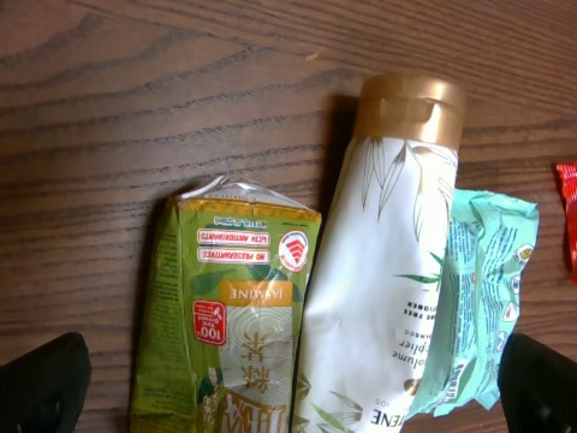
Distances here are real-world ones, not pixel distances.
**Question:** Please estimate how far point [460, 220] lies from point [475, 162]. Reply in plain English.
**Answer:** Point [460, 220] and point [475, 162] sit about 6.2 centimetres from each other.

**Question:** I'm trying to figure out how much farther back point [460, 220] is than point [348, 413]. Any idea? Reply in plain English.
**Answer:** Relative to point [348, 413], point [460, 220] is further back by 3.5 centimetres.

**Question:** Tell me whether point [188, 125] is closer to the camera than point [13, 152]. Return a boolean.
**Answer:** False

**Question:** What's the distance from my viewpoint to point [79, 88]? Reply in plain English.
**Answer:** The range from the camera to point [79, 88] is 15.0 centimetres.

